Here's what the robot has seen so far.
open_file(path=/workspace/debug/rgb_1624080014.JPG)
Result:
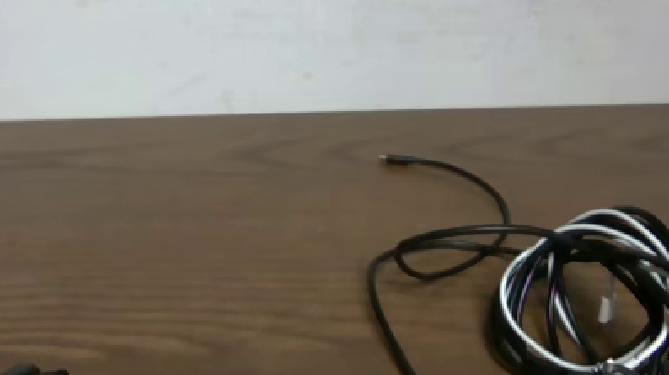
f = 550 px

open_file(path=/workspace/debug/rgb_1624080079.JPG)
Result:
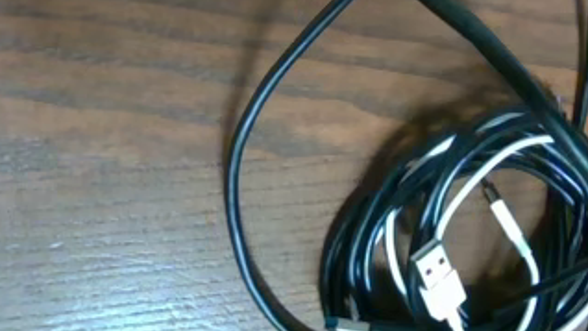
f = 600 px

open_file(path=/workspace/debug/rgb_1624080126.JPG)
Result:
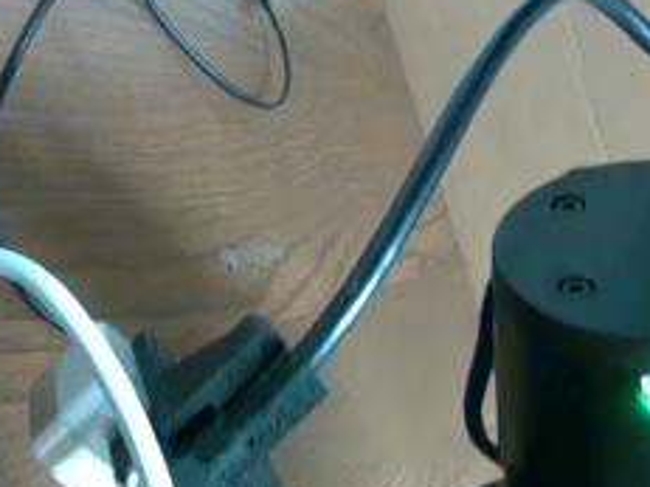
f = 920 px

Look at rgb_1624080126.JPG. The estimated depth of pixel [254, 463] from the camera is 17 centimeters.
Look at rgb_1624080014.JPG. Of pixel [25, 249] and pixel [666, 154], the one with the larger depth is pixel [666, 154].
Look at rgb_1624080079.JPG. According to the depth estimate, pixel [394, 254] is 23 centimeters from the camera.
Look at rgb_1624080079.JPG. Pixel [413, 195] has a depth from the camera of 22 centimeters.
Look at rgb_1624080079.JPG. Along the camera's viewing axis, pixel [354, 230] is 22 centimeters out.
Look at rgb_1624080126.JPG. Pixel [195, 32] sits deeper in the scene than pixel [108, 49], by 11 centimeters.
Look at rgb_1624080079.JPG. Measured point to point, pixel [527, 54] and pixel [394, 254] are 10 centimeters apart.
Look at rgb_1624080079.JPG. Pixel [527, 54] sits 24 centimeters from the camera.
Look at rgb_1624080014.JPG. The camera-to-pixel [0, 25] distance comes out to 54 centimeters.
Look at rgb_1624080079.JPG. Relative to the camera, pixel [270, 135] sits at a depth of 22 centimeters.
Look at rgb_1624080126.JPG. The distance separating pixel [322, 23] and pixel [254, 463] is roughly 71 centimeters.
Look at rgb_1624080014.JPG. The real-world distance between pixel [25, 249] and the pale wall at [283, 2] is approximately 33 centimeters.
